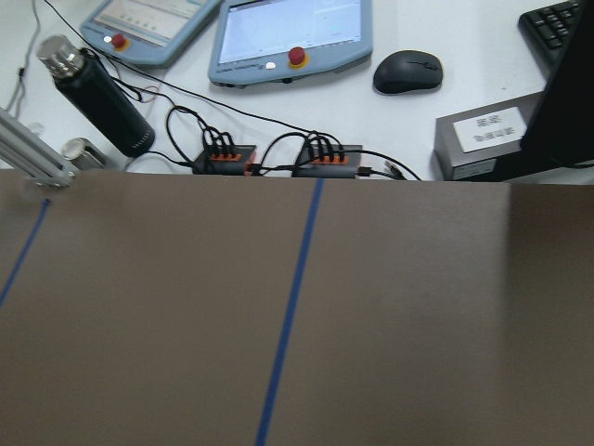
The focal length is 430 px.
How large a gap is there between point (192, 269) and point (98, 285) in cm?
11.9

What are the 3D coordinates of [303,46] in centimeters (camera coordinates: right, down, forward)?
(1.2, -30.3, 74.3)

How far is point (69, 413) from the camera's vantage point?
0.46 m

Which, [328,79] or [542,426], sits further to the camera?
[328,79]

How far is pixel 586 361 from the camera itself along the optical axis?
15.09 inches

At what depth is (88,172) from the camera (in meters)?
0.59

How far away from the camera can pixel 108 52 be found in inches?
33.56

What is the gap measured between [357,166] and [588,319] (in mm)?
314

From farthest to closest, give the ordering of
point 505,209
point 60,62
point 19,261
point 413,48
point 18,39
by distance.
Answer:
1. point 18,39
2. point 413,48
3. point 60,62
4. point 19,261
5. point 505,209

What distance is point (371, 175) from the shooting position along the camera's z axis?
1.931 ft

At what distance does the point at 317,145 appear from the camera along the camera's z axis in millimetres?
600

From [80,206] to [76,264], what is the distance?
0.08m

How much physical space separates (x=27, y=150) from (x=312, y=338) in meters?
0.45

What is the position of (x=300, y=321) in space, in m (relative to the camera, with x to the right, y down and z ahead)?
(0.003, 0.104, 0.450)

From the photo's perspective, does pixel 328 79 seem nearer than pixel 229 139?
No

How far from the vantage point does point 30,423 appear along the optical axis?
1.507ft

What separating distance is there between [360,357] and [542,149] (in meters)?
0.33

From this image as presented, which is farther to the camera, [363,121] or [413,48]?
[413,48]

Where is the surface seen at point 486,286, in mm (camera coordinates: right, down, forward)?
(189, 65, 426)

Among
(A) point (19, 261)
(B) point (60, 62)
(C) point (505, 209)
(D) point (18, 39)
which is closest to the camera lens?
(C) point (505, 209)

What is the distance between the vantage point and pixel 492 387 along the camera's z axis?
0.39m

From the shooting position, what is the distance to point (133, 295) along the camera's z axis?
0.50 m

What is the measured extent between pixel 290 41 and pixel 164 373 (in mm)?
580
